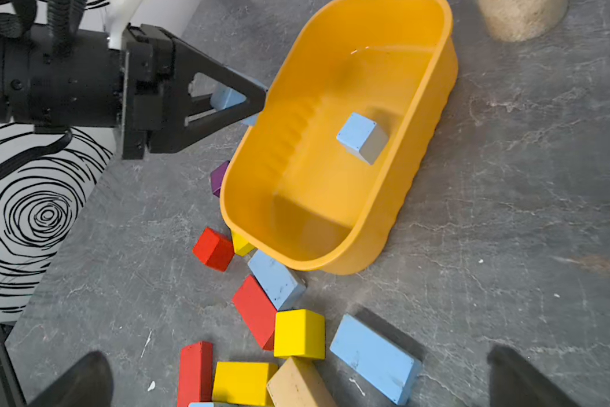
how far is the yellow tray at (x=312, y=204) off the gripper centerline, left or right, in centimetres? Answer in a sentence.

Lining my fingers up with the yellow tray at (x=312, y=204) takes a sideways move of 1.1 cm to the right.

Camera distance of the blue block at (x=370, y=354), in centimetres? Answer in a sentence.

The estimated depth of the blue block at (x=370, y=354) from the camera is 27.4 cm.

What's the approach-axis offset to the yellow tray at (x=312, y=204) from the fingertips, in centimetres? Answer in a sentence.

Looking down the gripper's axis, the fingertips are behind the yellow tray at (x=312, y=204) by 25.3 cm.

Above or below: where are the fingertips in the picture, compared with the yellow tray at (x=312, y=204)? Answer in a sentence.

In the picture, the fingertips are below the yellow tray at (x=312, y=204).

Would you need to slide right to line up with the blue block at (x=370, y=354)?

yes

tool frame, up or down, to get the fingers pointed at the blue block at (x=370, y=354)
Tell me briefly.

It's down in the gripper's frame.

